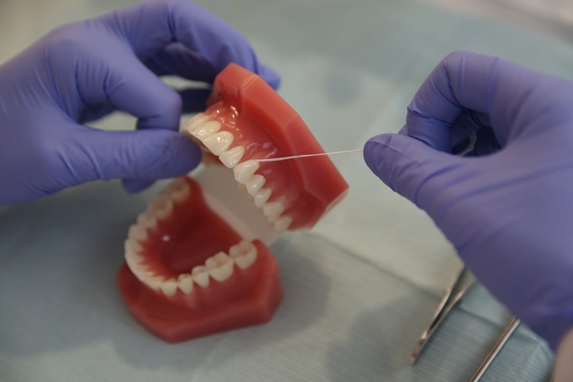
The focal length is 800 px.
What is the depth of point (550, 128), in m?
0.27
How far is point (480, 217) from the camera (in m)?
0.27
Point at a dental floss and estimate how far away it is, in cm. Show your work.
Location: (306, 155)
Opposite edges: (252, 160), (362, 149)
Size in the image = √((362 - 252)² + (160 - 149)²) = 111 px
Physical size ≈ 4.2 cm
Distance = focal length × physical size / size in the image = 800 × 4.2 / 111 = 30.3 cm
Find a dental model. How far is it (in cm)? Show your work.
Location: (217, 219)
Opposite edges: (163, 338), (284, 102)
Size in the image = √((284 - 163)² + (338 - 102)²) = 265 px
Physical size ≈ 10.9 cm
Distance = focal length × physical size / size in the image = 800 × 10.9 / 265 = 32.9 cm
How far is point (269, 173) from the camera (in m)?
0.32
